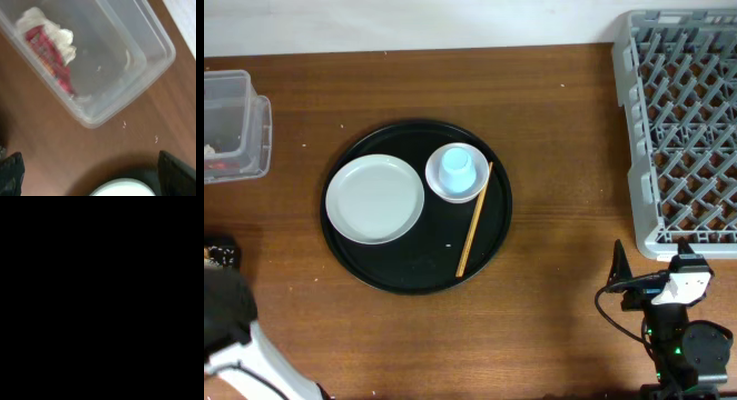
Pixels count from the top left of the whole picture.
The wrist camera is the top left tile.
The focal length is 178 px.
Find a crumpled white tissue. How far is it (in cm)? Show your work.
Pixel: (50, 32)
Edge pixels: (23, 16), (75, 53)
Span in pixels = √((75 − 23)² + (53 − 16)²) = 64 px
Actual span ≈ 11.4 cm
Distance = focal length × actual span / span in pixels = 178 × 11.4 / 64 = 31.7 cm
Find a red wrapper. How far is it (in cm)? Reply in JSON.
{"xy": [48, 54], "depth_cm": 33.2}
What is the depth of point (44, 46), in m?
0.328
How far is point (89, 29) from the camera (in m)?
0.349
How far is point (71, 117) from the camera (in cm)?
35.3
